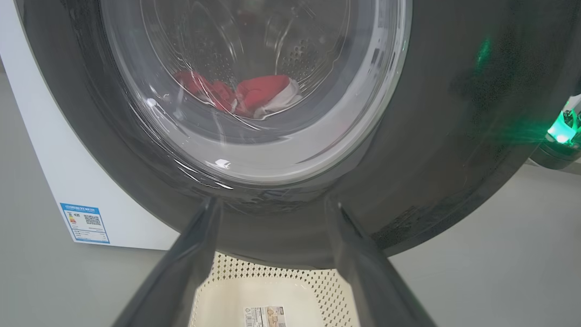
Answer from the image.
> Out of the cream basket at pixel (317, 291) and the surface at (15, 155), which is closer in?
cream basket at pixel (317, 291)
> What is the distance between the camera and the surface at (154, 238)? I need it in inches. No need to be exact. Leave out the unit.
20
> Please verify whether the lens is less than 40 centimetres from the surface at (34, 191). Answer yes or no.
no
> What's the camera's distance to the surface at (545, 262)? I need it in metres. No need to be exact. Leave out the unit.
0.80
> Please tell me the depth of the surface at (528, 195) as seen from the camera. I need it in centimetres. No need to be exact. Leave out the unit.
108
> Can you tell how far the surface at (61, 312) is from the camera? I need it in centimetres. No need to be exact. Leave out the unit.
41
